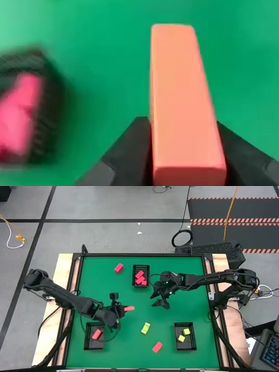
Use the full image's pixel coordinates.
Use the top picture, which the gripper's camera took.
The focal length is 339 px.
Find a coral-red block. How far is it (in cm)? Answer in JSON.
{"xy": [179, 96], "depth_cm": 9.4}
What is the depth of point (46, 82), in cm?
30.0
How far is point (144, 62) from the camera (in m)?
0.314
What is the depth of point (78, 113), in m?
0.324
